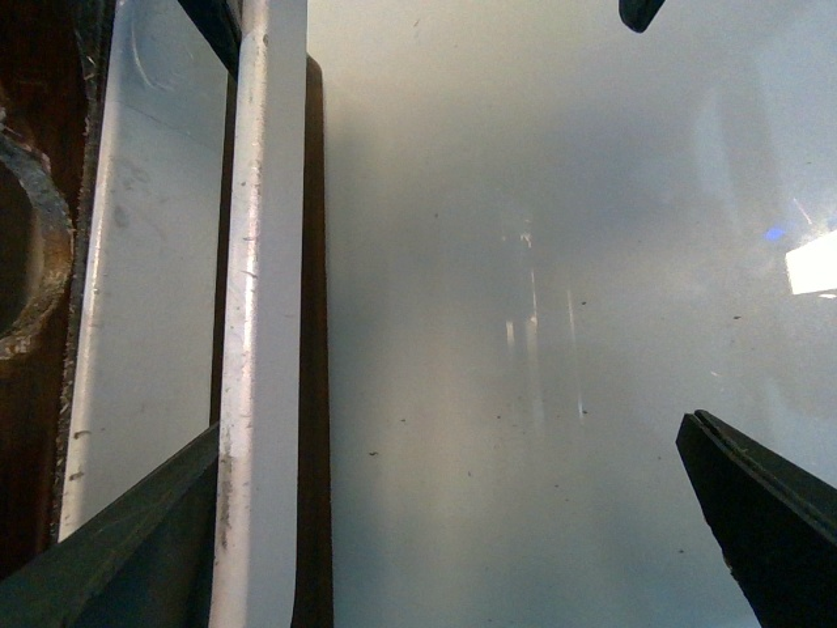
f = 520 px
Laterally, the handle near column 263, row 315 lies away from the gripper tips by 3.4 centimeters left.
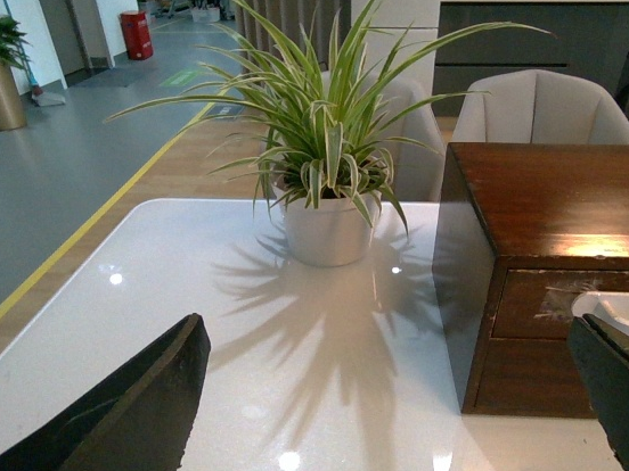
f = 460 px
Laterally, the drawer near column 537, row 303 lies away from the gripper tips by 15.6 centimeters right.
